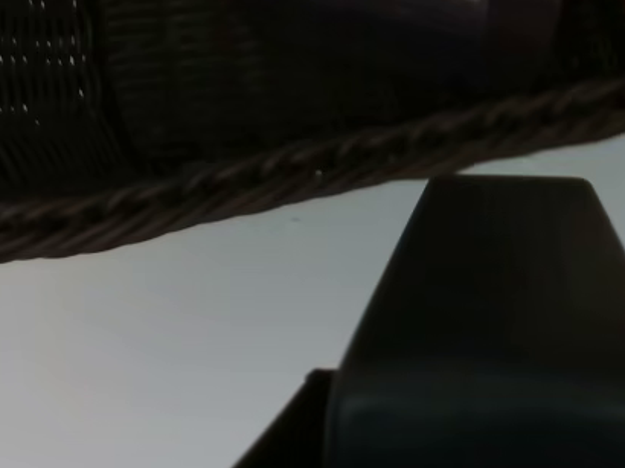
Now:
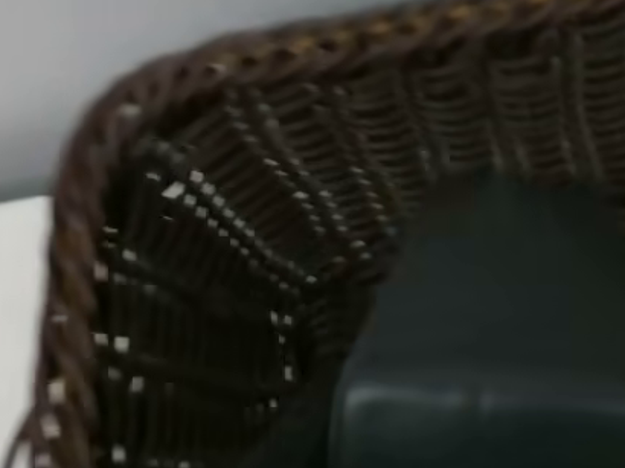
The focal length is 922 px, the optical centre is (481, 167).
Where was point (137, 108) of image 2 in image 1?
out of view
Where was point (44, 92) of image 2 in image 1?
out of view
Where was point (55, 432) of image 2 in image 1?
out of view
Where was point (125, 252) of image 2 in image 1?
out of view
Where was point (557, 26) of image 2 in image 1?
out of view
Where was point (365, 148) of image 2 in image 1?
out of view
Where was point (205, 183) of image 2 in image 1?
out of view
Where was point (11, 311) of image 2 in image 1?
out of view
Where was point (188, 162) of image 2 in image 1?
out of view
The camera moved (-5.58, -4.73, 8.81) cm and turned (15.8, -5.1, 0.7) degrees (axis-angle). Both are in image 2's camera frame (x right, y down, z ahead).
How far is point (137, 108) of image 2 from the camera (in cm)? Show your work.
Same point in image 1: out of view, so can't triangulate
Depth by eye ≈ 22.9 cm
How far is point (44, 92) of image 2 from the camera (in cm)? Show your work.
Same point in image 1: out of view, so can't triangulate
Depth by eye ≈ 29.7 cm
